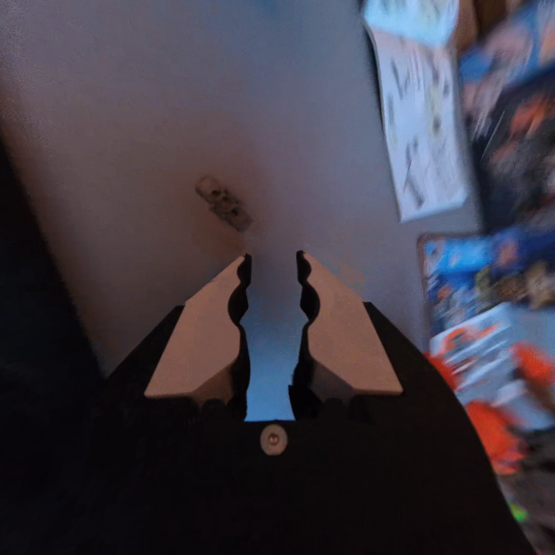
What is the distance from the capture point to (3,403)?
9.3 cm

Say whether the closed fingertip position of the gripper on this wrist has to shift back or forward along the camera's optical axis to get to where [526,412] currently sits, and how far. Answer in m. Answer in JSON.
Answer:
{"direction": "forward", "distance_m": 0.172}

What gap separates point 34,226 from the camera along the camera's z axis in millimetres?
111

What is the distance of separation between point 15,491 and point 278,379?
0.430ft

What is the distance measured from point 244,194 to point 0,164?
11.5cm

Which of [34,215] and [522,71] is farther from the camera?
[522,71]

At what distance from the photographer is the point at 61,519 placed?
43 mm

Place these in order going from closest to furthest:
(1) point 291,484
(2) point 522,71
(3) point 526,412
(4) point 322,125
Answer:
1. (1) point 291,484
2. (4) point 322,125
3. (2) point 522,71
4. (3) point 526,412

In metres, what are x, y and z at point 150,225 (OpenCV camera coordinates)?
(-0.073, -0.030, 0.134)

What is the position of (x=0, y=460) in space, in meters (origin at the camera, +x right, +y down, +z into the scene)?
(-0.110, 0.072, 0.092)

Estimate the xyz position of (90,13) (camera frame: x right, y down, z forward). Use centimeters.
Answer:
(-9.8, -13.8, 12.2)

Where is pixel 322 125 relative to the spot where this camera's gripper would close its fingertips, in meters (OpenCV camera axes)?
(0.038, -0.111, 0.038)

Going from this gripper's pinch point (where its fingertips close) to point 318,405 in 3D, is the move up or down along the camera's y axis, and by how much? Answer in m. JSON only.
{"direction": "down", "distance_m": 0.110}

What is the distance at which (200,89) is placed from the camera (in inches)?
5.80

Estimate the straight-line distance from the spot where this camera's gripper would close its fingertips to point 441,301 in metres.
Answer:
0.209

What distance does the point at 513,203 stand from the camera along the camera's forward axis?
0.267m

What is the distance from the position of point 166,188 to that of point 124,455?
0.131 metres

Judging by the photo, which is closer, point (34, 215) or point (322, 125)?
point (34, 215)

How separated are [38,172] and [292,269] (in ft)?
0.488

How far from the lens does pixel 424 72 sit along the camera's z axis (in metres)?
0.243

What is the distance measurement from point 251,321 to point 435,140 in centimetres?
28.3

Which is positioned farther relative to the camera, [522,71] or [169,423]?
[522,71]

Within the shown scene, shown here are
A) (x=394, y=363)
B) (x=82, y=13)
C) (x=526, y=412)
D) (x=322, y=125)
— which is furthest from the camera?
(x=526, y=412)

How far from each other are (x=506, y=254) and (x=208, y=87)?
36.2 centimetres

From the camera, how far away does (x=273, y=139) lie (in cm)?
17.0

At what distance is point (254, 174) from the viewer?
16.4 centimetres

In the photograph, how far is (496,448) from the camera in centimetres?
9.5
